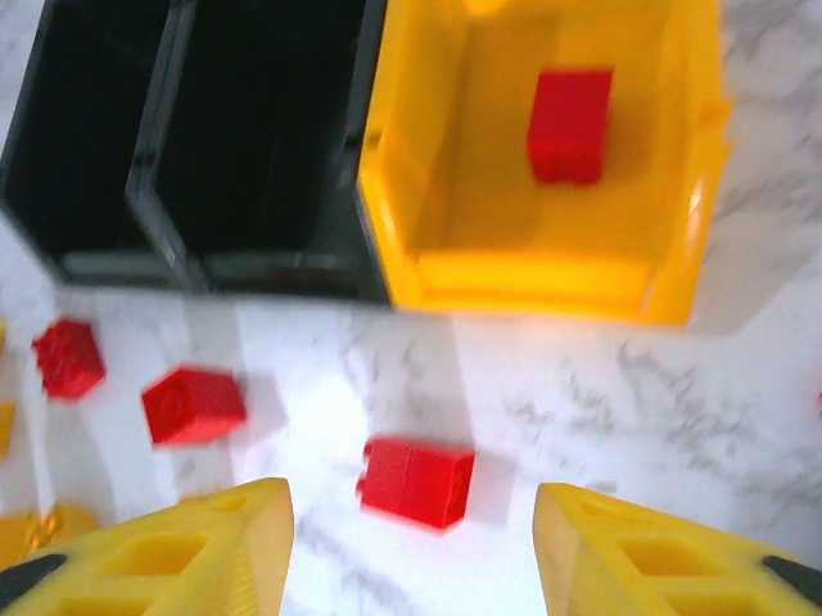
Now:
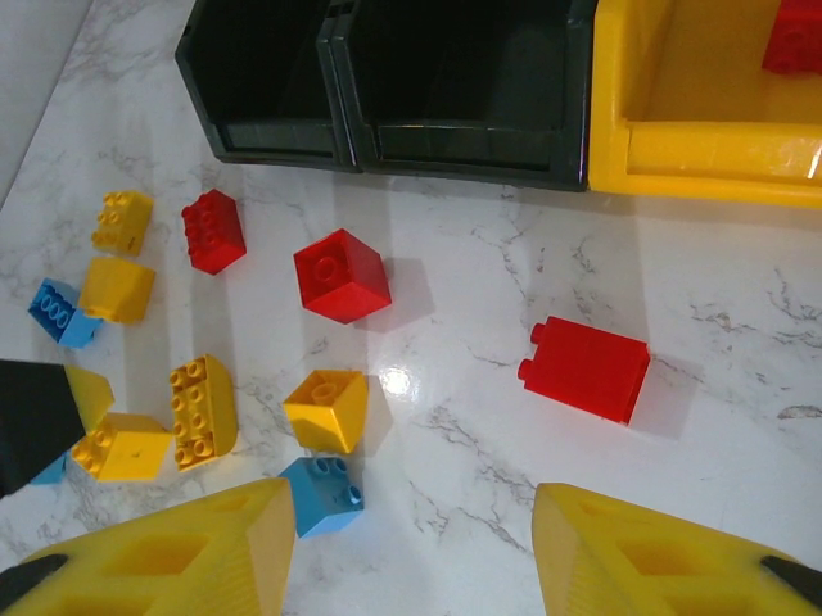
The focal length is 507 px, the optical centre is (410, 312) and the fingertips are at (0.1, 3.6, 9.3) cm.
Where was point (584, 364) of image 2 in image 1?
[406, 480]
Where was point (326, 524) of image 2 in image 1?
out of view
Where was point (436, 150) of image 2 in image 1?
[262, 275]
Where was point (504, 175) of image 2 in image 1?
[325, 295]
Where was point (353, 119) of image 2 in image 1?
[178, 253]
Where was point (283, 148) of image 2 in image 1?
[122, 274]
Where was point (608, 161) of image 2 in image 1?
[404, 286]
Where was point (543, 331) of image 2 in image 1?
[371, 451]
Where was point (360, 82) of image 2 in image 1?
[177, 222]
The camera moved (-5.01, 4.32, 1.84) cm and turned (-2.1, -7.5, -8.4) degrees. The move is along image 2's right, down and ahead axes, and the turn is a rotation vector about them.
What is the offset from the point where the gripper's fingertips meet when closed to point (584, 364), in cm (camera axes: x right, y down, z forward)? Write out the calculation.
Same point in image 1: (406, 480)
Lens distortion: small
Corrected for the turn = (406, 480) rotated by (2.1, 7.5, 8.4) degrees = (449, 463)
Parallax in x = 449 - 584 = -135 px
Pixels from centre = 449 - 410 = 39 px
Depth = (focal length * move right - pixels from centre * move ahead) / parallax = (507 * (-5.01) - 39 * 1.84) / (-135) = (-2540.07 - 71.76) / (-135) = -2611.83 / (-135) = 19.3 cm
Right of the camera = (x - centre x) * depth / focal length = (584 - 410) * 19.3 / 507 = 6.6 cm
Down from the camera = (y - centre y) * depth / focal length = (364 - 312) * 19.3 / 507 = 2.0 cm
From the fingertips = (right, down, depth) - fingertips = (6.6, 2.0, 19.3) - (0.1, 3.6, 9.3) = (6.5, -1.6, 10.0) cm
Between the fingers? no
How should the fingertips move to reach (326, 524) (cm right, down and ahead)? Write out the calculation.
Same point in image 1: out of view, so can't triangulate
Depth by eye ≈ 23.6 cm
Right of the camera = (x - centre x) * depth / focal length = (326 - 410) * 23.6 / 507 = -3.9 cm
Down from the camera = (y - centre y) * depth / focal length = (524 - 312) * 23.6 / 507 = 9.9 cm
From the fingertips = (right, down, depth) - fingertips = (-3.9, 9.9, 23.6) - (0.1, 3.6, 9.3) = (-4.0, 6.3, 14.3) cm
Between the fingers? no
